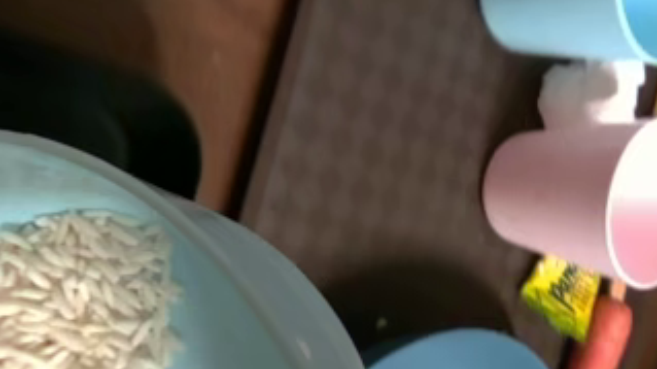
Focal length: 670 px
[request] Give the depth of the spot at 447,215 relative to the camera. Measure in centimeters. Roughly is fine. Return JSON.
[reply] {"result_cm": 33}
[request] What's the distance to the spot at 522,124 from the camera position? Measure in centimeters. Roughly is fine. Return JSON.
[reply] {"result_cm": 36}
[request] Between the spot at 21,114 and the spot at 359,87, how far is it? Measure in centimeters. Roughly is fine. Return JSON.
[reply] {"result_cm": 13}
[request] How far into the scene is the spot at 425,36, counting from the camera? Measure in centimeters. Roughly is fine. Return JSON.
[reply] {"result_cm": 31}
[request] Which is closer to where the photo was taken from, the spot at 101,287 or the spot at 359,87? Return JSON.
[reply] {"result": "spot at 101,287"}
